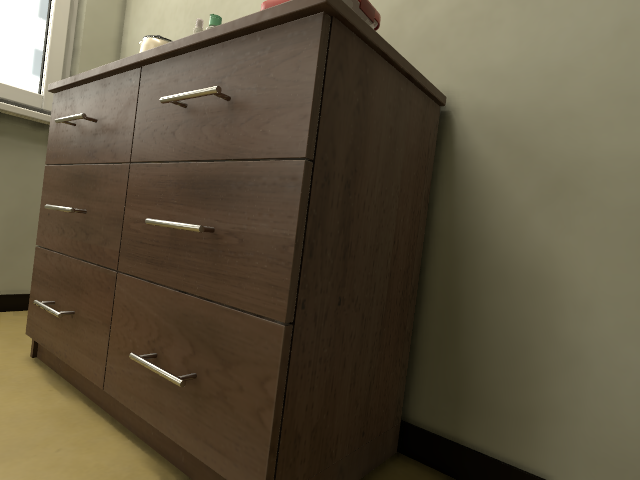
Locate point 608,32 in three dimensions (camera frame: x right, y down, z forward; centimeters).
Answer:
(53.2, -38.3, 75.7)

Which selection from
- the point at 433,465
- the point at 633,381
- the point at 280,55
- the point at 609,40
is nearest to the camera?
the point at 280,55

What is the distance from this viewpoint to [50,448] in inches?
31.24

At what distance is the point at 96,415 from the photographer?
3.089 ft

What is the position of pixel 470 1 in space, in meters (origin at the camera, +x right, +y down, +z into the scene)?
(0.338, -0.535, 0.921)

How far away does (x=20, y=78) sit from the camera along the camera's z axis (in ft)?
10.146

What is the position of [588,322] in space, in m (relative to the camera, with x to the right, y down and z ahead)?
(0.488, 0.150, 0.745)

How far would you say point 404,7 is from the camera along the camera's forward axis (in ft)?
3.357

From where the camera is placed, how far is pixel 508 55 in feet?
2.830

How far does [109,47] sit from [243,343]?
1.860 m

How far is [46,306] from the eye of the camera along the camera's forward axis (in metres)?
1.038

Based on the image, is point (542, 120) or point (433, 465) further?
point (433, 465)

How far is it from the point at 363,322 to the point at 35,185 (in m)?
1.657

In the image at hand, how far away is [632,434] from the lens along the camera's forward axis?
697mm

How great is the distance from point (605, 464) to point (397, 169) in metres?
0.640

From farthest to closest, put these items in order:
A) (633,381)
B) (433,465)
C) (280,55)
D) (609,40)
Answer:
1. (433,465)
2. (609,40)
3. (633,381)
4. (280,55)

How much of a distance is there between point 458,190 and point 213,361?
0.618m

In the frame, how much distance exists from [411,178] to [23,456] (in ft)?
3.001

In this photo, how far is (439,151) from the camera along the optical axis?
0.942m

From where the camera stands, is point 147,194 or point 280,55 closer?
point 280,55

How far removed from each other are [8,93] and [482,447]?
2.089 m

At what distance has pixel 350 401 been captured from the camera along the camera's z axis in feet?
2.487

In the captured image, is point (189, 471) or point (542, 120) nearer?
point (189, 471)
